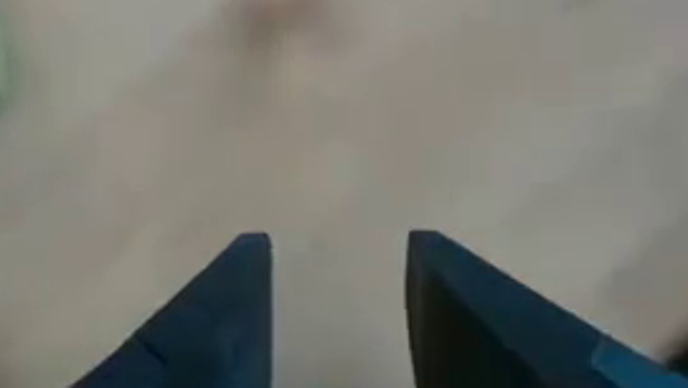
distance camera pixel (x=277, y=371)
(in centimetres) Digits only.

35.8

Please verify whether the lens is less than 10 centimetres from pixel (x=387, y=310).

No

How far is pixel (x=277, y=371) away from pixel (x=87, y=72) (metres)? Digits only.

0.150

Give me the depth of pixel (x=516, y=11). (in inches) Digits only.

13.2

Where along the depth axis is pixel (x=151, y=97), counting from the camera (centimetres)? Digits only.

32.3

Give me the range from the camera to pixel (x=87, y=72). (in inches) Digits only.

12.5

